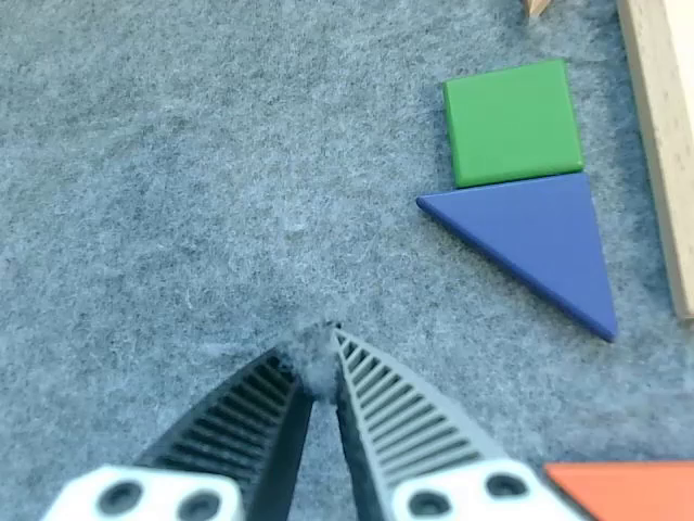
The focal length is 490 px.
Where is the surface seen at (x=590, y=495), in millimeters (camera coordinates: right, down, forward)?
(59, 57, 120)

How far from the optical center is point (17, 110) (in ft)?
0.664

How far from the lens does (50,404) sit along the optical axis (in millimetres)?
171

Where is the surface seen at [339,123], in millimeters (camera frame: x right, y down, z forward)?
(-3, -46, 165)

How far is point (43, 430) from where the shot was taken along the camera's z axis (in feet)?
0.556

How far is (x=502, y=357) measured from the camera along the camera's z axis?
0.452ft

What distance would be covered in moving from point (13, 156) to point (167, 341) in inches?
4.21

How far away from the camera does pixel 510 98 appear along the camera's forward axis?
141 mm

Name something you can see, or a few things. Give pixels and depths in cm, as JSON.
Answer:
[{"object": "dark blue triangle", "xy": [534, 242], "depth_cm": 13.3}, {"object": "orange parallelogram", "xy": [624, 490], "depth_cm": 11.8}, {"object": "green square", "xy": [510, 121], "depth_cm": 14.0}]

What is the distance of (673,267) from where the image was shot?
129mm

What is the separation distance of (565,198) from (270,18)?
4.82 inches

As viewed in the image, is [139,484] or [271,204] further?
[271,204]

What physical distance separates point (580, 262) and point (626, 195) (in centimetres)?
2.7

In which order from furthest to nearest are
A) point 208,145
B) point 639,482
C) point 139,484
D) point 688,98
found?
point 208,145, point 688,98, point 639,482, point 139,484

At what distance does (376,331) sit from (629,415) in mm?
70

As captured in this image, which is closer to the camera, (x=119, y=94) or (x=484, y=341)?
(x=484, y=341)

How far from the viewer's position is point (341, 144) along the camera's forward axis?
16.3 cm

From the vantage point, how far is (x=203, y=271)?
166 mm
